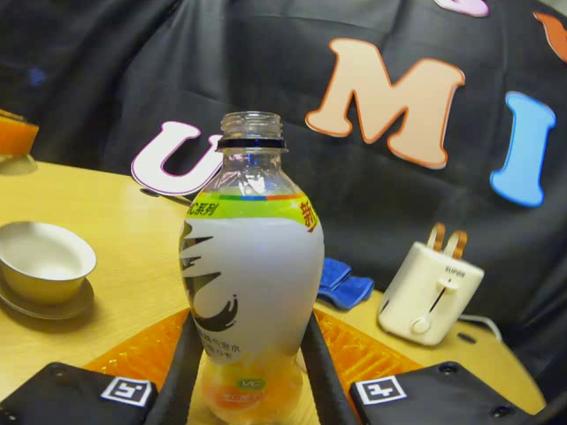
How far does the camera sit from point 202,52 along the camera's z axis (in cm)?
67.4

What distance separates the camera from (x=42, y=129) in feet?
2.29

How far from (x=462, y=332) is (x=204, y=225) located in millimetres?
587

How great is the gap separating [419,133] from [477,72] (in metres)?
0.26

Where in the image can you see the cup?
(43, 261)

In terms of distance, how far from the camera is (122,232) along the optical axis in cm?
43.6

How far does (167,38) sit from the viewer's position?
67.7 cm

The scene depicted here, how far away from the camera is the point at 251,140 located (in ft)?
0.27

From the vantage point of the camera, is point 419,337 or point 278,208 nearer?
point 278,208

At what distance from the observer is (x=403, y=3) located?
1.725 ft

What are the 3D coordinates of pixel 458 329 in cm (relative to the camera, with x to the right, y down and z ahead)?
(35.9, 27.4, 44.7)

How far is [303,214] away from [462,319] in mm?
617

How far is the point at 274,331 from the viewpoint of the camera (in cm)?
8.7

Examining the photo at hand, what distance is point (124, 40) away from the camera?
2.180ft

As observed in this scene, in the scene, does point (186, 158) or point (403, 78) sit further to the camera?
point (186, 158)

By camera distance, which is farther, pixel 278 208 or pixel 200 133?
pixel 200 133

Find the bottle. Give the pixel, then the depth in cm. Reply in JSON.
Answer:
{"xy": [249, 279], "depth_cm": 7.7}

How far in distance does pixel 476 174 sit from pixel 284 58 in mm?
549

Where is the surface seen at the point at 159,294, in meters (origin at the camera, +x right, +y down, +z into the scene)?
(-0.142, 0.113, 0.295)
